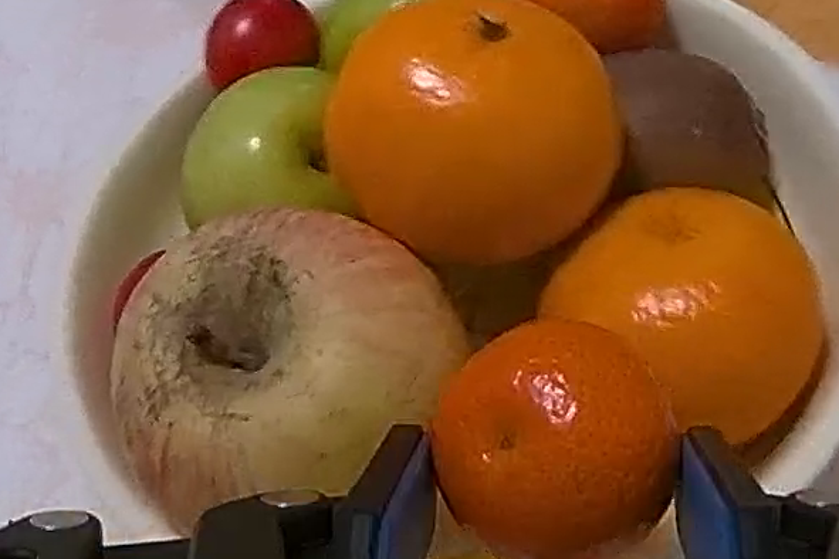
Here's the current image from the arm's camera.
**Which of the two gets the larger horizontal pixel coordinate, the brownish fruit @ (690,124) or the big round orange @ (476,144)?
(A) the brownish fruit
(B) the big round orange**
(A) the brownish fruit

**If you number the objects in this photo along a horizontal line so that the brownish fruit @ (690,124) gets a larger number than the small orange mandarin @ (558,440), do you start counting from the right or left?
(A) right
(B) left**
(B) left

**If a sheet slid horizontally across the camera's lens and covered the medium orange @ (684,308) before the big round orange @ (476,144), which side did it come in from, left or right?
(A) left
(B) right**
(B) right

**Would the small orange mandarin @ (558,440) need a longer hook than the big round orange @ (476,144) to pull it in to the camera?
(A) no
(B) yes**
(A) no

